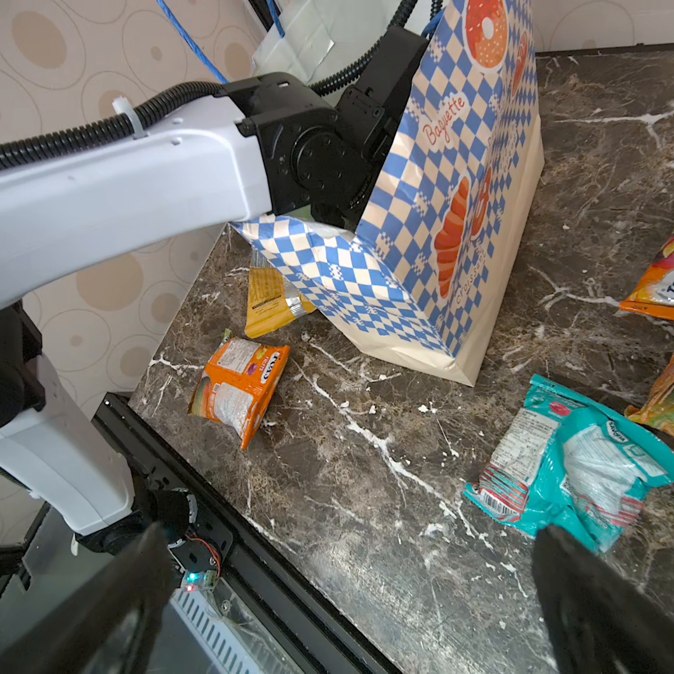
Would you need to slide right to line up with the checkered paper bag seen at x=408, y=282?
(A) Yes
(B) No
(A) Yes
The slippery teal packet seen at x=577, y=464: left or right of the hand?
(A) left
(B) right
(B) right
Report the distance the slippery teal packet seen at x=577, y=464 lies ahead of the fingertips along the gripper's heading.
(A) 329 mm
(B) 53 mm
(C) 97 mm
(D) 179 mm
(D) 179 mm
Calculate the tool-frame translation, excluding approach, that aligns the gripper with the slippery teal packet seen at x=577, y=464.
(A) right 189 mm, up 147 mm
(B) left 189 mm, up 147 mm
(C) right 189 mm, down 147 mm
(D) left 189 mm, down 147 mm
(C) right 189 mm, down 147 mm
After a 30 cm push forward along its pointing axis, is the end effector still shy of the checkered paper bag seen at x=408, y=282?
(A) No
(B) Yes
(A) No
